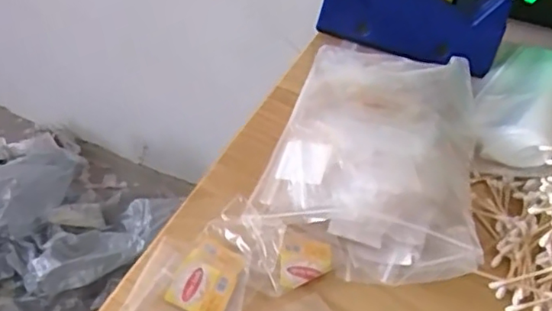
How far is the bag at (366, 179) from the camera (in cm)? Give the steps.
Edges: (358, 48), (358, 282)
Physical size ≈ 21.7 cm
Size in the image = 282 - 48 = 234 px
Focal length ≈ 580 px
Distance from the camera = focal length × physical size / size in the image = 580 × 21.7 / 234 = 53.8 cm
